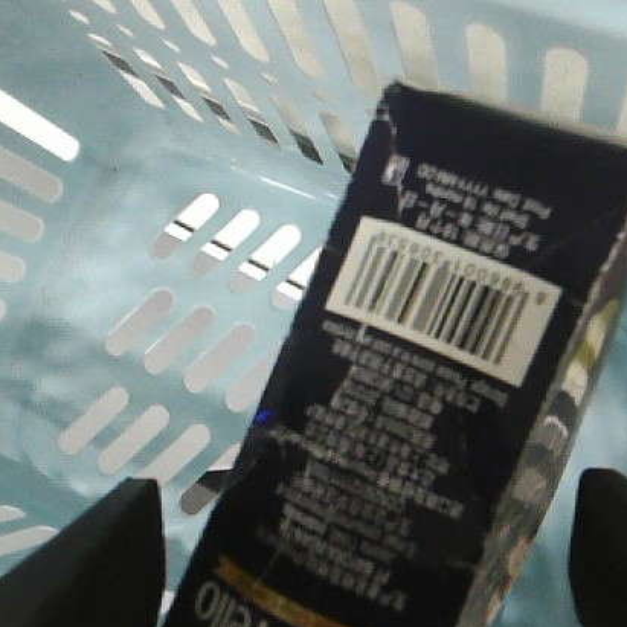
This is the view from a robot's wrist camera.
Looking at the gripper, is the basket located at <112, 176> off to its left or its right?
left

gripper pushed 500 mm where it points... still short of the basket located at <112, 176>? Answer yes or no.
No.

